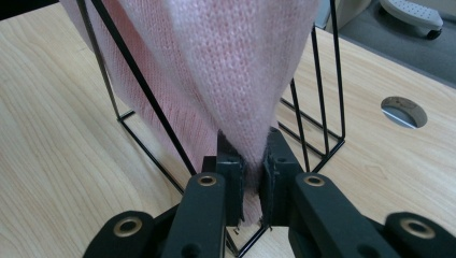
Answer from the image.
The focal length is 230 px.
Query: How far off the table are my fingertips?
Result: 11.3 cm.
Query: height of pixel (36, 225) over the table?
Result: 0.0 cm.
